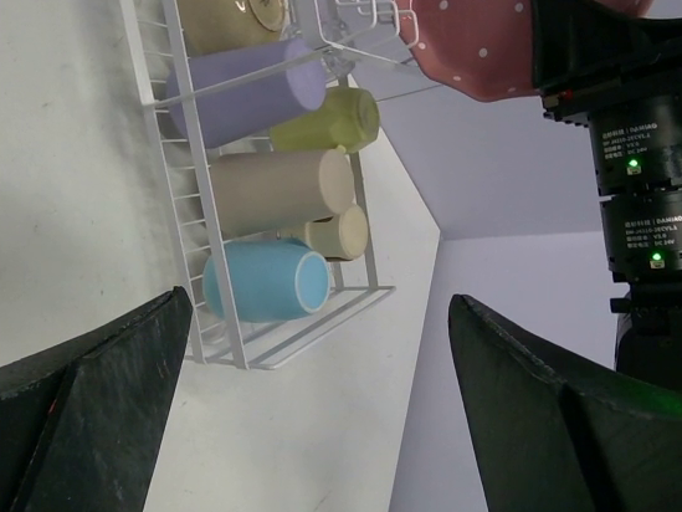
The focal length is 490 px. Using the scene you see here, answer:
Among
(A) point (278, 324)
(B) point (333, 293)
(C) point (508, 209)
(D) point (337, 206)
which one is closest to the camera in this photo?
(D) point (337, 206)

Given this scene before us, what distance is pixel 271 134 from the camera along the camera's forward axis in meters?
0.565

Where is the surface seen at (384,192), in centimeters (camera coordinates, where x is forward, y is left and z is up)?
(91.7, -8.2, 12.1)

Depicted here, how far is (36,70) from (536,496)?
45.5cm

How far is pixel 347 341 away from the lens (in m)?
0.781

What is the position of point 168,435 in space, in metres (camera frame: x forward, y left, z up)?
(0.485, 0.172, -0.179)

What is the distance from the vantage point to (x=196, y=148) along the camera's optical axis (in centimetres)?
39.6

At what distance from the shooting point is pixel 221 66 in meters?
0.410

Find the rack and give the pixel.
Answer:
(178, 180)

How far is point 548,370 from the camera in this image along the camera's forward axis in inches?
3.41

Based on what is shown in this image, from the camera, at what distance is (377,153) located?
0.897 meters

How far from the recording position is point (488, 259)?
1.119 m

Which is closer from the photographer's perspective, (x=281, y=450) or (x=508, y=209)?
(x=281, y=450)

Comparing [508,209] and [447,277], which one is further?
[447,277]

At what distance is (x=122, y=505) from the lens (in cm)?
10.6

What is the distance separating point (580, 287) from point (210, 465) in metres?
0.795

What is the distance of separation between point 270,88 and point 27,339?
0.276 meters

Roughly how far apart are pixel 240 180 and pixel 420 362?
0.726 meters
